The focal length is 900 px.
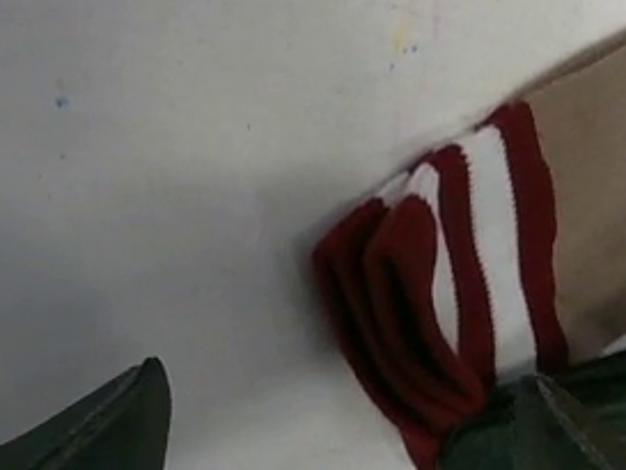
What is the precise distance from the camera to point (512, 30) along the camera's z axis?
0.612ft

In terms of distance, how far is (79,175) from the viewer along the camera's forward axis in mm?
145

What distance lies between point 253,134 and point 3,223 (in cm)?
4.5

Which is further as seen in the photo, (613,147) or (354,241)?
(613,147)

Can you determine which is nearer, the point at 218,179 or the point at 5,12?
the point at 5,12

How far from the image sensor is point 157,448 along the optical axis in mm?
142

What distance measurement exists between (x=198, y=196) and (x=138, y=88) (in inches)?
0.85

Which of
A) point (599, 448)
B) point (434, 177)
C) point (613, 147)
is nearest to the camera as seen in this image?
point (599, 448)

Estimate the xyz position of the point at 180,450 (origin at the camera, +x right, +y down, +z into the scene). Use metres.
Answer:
(-0.025, 0.041, 0.171)

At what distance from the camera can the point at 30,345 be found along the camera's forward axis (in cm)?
14.8

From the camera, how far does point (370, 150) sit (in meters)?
0.18

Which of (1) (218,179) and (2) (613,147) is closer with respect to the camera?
(1) (218,179)

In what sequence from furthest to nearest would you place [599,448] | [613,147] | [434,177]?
[613,147]
[434,177]
[599,448]

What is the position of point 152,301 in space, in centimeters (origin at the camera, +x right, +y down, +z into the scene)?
(-2.8, 1.2, 15.8)

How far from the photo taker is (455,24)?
0.18 m

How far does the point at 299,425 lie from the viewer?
187mm

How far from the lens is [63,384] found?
154 millimetres

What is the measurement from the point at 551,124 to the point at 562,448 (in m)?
0.10

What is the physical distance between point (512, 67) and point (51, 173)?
0.324 ft

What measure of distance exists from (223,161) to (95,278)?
1.16 inches

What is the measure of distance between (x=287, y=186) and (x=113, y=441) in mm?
65

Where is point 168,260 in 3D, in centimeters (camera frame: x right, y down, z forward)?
(-2.5, 0.5, 15.8)

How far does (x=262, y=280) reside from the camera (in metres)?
0.17
